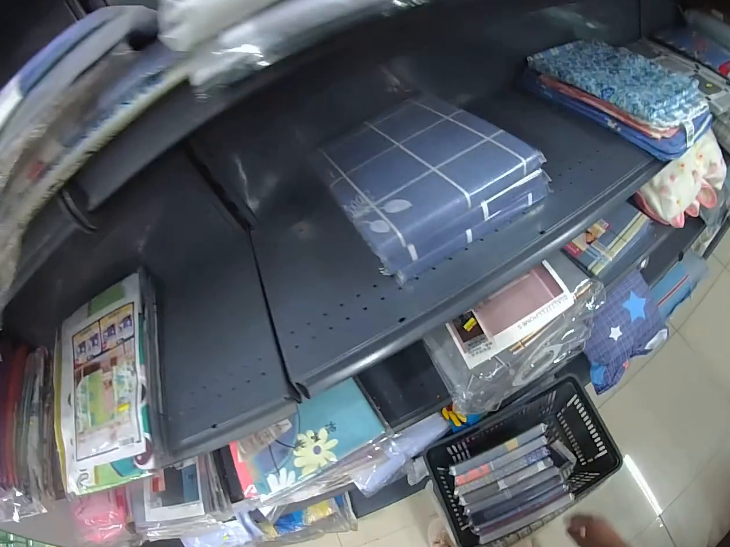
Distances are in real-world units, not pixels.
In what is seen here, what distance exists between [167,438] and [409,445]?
637 millimetres

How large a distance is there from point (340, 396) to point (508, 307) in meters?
0.335

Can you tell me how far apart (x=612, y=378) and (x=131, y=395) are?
3.563 feet

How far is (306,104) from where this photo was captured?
0.617 m

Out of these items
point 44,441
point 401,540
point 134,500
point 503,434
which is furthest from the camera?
point 401,540

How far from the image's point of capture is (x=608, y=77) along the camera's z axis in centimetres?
47.4

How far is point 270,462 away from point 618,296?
93.1 centimetres

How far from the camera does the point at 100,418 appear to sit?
40.8 centimetres

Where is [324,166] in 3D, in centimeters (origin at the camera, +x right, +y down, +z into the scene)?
(-6.0, -16.2, 52.3)

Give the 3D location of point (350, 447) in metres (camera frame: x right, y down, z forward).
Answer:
(-0.022, 0.300, 0.561)

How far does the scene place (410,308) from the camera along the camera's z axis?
42.3 centimetres

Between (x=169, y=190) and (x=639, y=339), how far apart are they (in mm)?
1250

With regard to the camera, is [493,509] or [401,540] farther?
[401,540]

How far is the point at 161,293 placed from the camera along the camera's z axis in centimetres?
59.6

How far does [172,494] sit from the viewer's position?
1.978 ft

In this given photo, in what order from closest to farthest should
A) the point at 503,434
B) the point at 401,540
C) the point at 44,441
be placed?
the point at 44,441, the point at 503,434, the point at 401,540

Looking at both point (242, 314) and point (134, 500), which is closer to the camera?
point (242, 314)

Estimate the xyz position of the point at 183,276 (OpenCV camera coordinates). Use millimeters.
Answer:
(-342, 7, 613)

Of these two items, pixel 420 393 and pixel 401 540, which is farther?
pixel 401 540

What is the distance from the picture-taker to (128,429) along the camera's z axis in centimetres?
38.5

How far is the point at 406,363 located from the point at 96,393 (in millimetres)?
600

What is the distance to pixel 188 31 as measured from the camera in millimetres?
124

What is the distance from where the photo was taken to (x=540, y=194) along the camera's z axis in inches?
17.10
